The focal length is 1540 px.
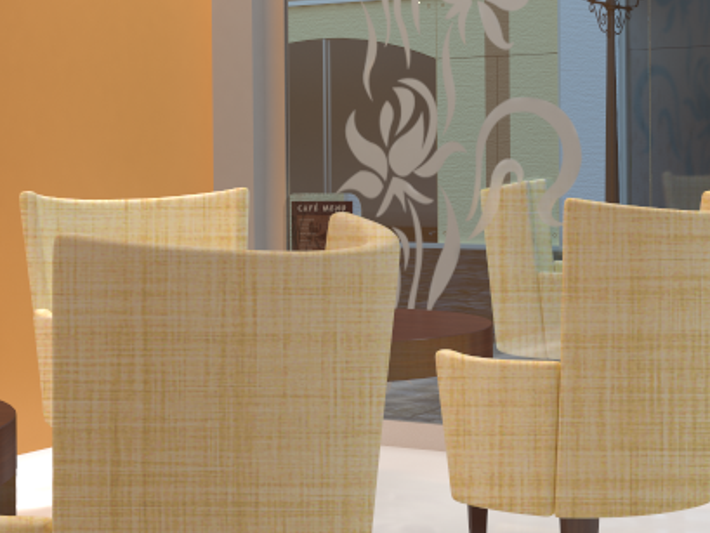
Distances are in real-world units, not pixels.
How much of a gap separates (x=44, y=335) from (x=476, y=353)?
1322mm

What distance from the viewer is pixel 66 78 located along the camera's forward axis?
5.51 m

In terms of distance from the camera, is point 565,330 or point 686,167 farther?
point 686,167

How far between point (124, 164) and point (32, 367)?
855 millimetres

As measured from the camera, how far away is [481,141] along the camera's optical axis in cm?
568

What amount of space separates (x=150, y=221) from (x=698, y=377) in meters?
2.17

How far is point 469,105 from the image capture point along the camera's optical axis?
5698 mm

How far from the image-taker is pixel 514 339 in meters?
5.66

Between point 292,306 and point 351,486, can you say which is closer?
point 292,306

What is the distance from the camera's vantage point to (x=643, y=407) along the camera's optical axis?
3195mm

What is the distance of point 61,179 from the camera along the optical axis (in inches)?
217

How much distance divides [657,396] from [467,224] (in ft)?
8.45

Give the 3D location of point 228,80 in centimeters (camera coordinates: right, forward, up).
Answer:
(-51, 617, 75)

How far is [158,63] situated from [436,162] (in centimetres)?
114

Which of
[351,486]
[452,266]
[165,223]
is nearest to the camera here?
[351,486]

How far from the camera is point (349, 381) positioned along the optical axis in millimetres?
2001

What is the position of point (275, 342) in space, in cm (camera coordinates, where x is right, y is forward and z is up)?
(-10, 188, -9)

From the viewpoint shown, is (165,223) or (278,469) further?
(165,223)

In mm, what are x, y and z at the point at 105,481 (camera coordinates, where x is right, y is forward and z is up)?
(-291, 1828, -250)

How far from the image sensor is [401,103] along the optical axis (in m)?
5.85

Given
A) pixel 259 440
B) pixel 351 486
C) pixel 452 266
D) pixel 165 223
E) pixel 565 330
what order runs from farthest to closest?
1. pixel 452 266
2. pixel 165 223
3. pixel 565 330
4. pixel 351 486
5. pixel 259 440

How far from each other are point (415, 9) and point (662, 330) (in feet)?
9.41

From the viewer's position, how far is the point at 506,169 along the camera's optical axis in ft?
18.5
